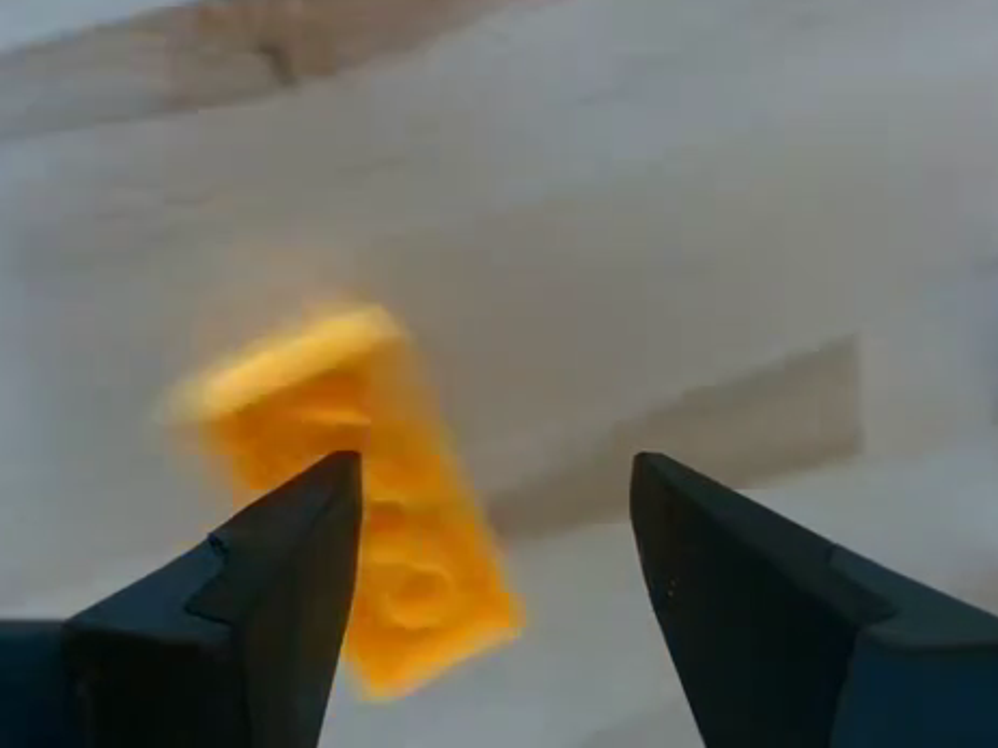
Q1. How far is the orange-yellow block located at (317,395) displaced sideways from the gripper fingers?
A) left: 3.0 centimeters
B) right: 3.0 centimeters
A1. A

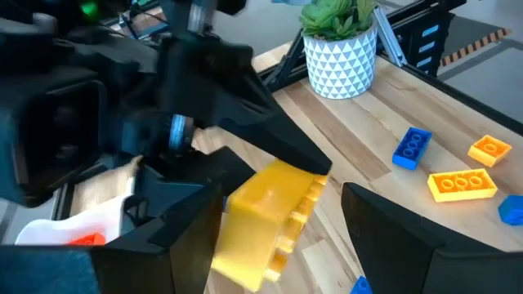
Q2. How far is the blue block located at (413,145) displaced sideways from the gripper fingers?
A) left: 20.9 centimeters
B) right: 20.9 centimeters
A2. B

